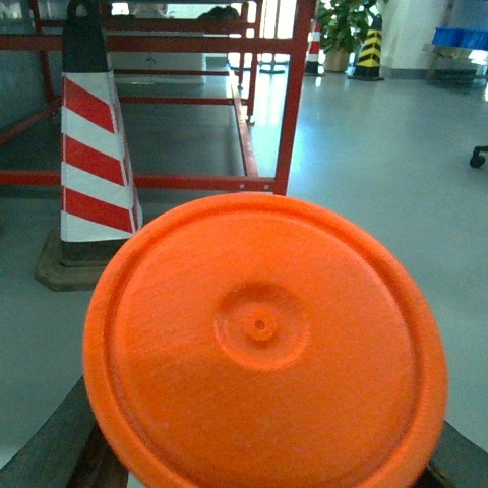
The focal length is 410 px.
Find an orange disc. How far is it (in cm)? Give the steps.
Position in the image: (313, 340)
Edge pixels: (84, 340), (439, 340)
Size in the image = 439 - 84 = 355 px
True size ~ 5.5 cm
Distance from the camera = focal length * true size / size in the image = 410 * 5.5 / 355 = 6.4 cm
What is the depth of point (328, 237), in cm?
6.5
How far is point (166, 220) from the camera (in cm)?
6.7
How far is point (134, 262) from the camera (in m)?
0.065
